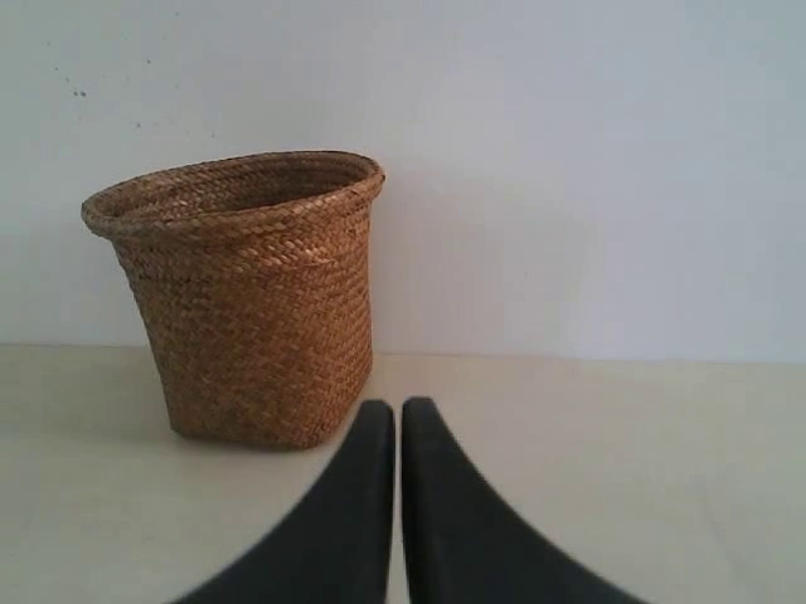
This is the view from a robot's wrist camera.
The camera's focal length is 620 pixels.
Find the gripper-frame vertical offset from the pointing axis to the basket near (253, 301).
Down by 11.4 cm

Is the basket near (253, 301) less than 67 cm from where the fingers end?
Yes

